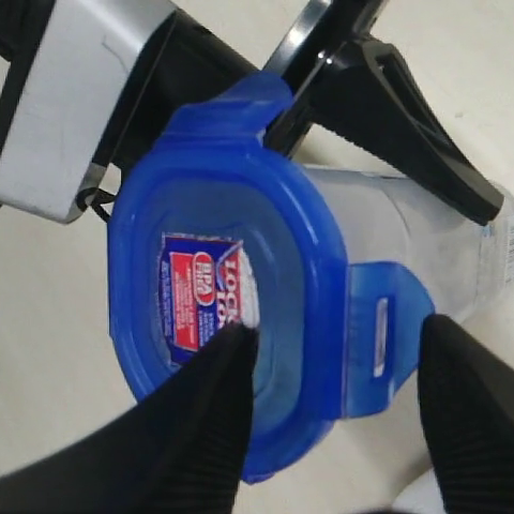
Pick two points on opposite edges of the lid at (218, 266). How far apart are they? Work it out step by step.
Actual span ≈ 8.0 cm
Opposite edges: (168, 125), (289, 464)
Span in pixels = sqrt((289 - 168)^2 + (464 - 125)^2) = 360 px
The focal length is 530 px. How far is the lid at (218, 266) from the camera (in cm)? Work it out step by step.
Depth = focal length * actual span / span in pixels = 530 * 8.0 / 360 = 11.8 cm
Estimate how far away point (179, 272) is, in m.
0.119
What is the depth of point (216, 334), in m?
0.107
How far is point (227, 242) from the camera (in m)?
0.112
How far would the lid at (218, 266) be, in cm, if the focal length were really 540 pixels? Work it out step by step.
Depth = focal length * actual span / span in pixels = 540 * 8.0 / 360 = 12.0 cm
